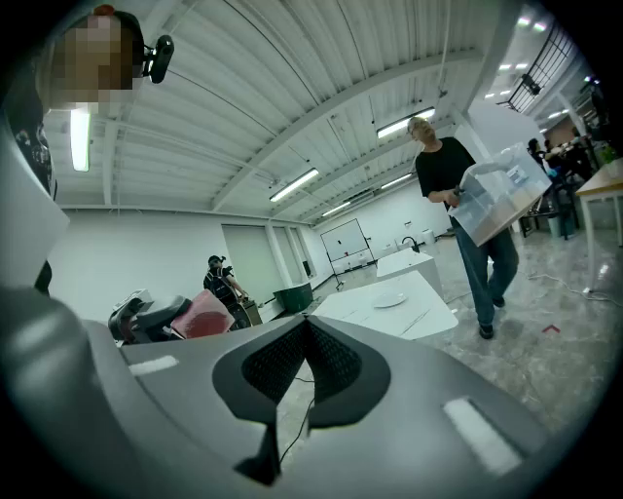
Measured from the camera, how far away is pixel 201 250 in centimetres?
250.8

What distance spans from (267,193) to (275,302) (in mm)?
2786

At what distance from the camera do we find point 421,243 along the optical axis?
4.726 m

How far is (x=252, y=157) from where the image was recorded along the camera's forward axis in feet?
6.983

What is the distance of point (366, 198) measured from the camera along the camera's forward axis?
512.6 centimetres

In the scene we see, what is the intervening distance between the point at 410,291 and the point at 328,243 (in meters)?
3.924

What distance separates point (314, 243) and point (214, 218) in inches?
138.85

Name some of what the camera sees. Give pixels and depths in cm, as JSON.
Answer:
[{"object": "plate", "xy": [389, 300], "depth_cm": 65.4}]

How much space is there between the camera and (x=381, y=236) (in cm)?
527.1

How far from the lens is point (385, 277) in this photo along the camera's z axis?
5.911 feet

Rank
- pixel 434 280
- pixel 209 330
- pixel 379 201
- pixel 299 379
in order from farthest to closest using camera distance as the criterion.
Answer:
pixel 379 201, pixel 434 280, pixel 299 379, pixel 209 330

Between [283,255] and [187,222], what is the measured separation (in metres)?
2.887

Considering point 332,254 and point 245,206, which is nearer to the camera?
point 245,206

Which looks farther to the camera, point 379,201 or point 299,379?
point 379,201

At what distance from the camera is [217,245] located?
9.368ft

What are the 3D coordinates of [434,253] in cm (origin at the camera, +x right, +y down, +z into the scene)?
(352.9, 23.5, 347.5)

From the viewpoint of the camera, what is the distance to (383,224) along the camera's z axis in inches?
204.24

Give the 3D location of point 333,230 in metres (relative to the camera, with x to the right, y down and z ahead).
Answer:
(0.680, -0.465, 4.446)
